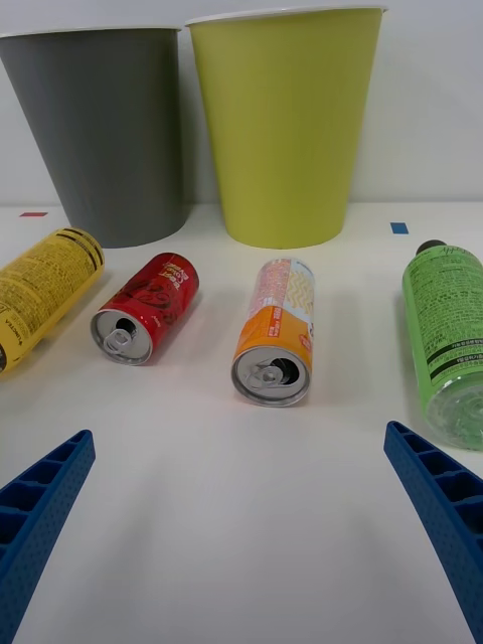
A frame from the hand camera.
How long is the short red can at pixel column 145, row 304 at its longest point, in mm? Digits only. 111
Determine whether the short red can at pixel column 145, row 304 is narrower than 26 millimeters. Return a boolean. false
Estimate depth: the green plastic bottle at pixel column 454, row 336. Answer in mm. Digits only. 228
